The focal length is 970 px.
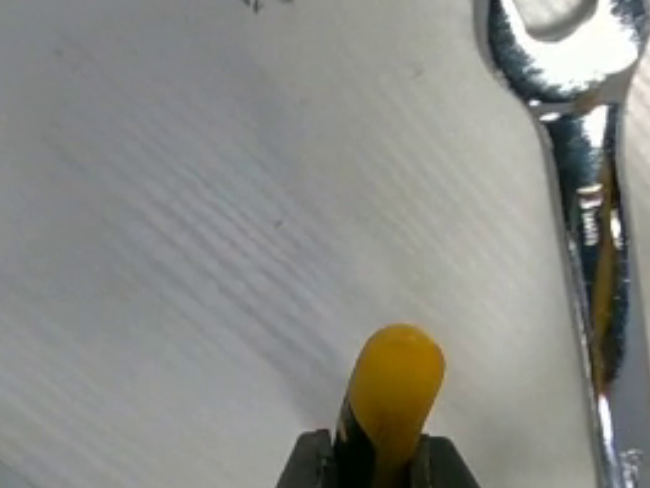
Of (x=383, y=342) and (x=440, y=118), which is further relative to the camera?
(x=440, y=118)

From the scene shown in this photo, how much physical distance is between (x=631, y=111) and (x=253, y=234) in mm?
74

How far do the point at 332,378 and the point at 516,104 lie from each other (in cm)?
6.7

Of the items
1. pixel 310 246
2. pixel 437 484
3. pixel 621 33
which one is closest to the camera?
pixel 437 484

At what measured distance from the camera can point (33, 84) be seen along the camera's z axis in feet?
0.581

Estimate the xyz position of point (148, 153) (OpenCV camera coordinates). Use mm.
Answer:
(-32, -16, 181)

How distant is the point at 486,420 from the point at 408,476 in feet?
0.250

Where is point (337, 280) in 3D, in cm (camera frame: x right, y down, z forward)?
(0.3, 0.7, 18.9)

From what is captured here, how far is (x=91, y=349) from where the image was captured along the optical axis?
0.650ft

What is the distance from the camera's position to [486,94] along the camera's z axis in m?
0.174

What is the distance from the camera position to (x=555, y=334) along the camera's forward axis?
0.629 feet

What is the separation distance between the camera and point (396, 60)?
6.78 inches

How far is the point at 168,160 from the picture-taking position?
0.181 meters

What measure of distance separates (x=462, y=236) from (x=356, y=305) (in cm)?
2.5

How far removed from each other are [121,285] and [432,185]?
0.210 ft

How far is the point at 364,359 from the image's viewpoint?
12.4 centimetres

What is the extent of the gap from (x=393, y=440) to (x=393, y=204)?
0.065m

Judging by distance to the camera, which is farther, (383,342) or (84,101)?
(84,101)

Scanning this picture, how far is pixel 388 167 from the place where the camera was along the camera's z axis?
0.180 metres

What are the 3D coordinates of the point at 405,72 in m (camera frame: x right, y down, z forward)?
(0.015, -0.030, 0.173)

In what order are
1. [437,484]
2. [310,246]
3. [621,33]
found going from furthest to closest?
[310,246], [621,33], [437,484]

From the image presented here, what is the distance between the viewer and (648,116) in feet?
0.570

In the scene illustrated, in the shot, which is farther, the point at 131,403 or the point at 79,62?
the point at 131,403
